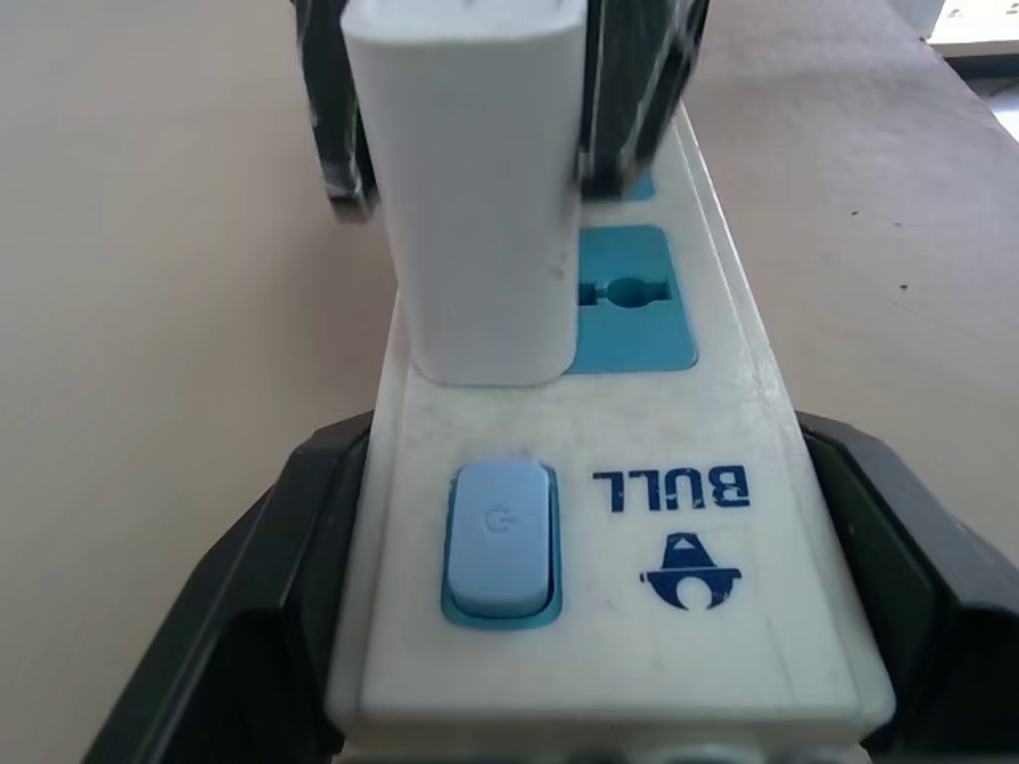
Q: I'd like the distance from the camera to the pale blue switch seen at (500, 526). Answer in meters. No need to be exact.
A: 0.07 meters.
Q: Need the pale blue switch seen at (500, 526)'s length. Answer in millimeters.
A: 18 millimeters.
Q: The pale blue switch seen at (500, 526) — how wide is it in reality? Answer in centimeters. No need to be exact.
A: 1 centimeter.
